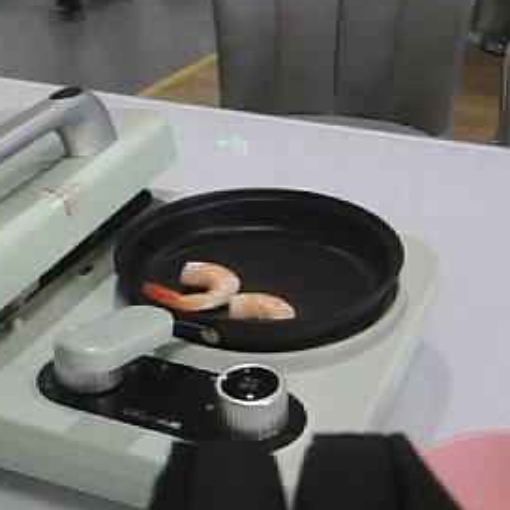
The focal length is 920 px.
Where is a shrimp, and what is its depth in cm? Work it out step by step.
Pixel: (250, 304)
Edges: (229, 306), (291, 306)
Apparent span = 291 − 229 = 62 px
Real span ≈ 3.4 cm
Distance from the camera = focal length × real span / apparent span = 920 × 3.4 / 62 = 50.5 cm
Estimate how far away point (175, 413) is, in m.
0.421
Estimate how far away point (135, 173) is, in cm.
56.0
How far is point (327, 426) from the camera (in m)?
0.414
